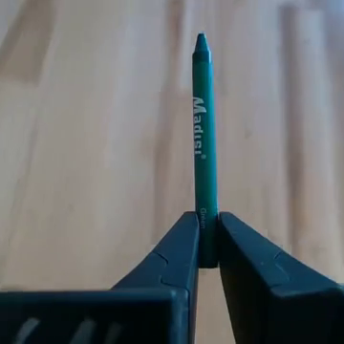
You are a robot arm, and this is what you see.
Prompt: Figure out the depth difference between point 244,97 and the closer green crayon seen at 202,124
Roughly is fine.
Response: Roughly 133 mm.

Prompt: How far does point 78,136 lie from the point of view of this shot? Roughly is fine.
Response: Roughly 197 mm.

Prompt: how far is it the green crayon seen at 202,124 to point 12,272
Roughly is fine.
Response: Roughly 136 mm.

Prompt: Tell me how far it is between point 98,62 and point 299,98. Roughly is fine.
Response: Roughly 157 mm.

